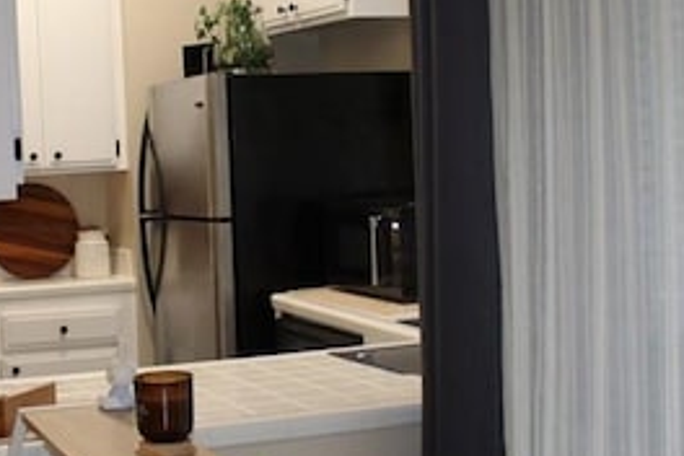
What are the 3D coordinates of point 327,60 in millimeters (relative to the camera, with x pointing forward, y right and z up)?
(4936, -59, 664)

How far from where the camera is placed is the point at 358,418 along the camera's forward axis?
7.92 ft

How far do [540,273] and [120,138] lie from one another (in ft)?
9.63

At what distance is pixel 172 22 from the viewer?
16.2 ft

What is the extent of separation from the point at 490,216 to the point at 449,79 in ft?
0.87

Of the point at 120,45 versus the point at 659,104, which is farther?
the point at 120,45

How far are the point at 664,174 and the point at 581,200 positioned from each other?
19 centimetres

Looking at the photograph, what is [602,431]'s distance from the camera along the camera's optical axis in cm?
214

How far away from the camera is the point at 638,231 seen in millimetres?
2060

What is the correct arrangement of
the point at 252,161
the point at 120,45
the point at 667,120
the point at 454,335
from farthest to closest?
the point at 120,45, the point at 252,161, the point at 454,335, the point at 667,120

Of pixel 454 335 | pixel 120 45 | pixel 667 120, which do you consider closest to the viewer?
pixel 667 120

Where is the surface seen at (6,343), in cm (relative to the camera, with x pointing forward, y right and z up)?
(467, -129, -45)

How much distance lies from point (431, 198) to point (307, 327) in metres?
1.68

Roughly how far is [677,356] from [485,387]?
16.9 inches

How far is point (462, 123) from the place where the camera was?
231cm

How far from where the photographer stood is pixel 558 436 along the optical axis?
7.35 feet

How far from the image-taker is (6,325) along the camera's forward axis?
467 cm

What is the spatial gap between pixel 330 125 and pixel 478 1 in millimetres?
1866

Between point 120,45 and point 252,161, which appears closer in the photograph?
point 252,161

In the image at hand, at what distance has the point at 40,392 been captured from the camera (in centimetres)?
228

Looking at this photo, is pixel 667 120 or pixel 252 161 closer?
pixel 667 120

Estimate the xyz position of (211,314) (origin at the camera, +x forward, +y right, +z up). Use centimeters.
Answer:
(419, -44, -29)

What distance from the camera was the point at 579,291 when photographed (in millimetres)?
2184
